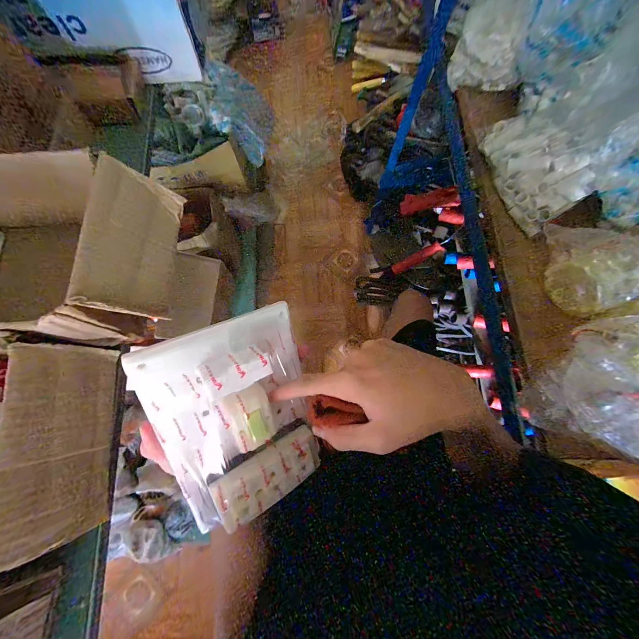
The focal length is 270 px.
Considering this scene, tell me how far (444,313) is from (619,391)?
1.860 ft

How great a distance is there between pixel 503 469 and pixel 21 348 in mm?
511

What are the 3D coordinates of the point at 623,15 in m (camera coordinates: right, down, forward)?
(0.391, -0.391, 0.353)

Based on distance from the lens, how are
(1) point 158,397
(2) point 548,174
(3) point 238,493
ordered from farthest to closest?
(2) point 548,174 > (3) point 238,493 > (1) point 158,397

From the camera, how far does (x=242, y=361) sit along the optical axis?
0.220 meters

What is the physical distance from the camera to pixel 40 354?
0.288m

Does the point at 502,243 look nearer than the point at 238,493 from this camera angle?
No

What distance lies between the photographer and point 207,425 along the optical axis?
0.219 metres

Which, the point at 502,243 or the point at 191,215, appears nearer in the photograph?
the point at 502,243

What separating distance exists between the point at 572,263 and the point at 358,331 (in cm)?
80.8

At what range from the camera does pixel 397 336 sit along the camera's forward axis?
3.475 feet

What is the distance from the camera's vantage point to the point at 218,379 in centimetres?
21.0

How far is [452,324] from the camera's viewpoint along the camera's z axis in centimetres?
87.4

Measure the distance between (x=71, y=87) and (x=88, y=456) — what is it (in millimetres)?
547

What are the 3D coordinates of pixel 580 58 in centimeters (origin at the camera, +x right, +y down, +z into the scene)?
(38.8, -38.8, 40.8)

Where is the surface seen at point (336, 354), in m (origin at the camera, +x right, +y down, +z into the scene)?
(0.075, 0.155, 1.199)

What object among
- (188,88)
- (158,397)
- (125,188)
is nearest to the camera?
(158,397)

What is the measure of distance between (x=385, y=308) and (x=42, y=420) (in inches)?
38.28

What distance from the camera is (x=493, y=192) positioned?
49.5cm

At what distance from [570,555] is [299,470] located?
256 mm

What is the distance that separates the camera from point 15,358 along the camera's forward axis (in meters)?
0.267

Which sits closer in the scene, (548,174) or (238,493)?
(238,493)

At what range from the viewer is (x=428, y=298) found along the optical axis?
912 mm
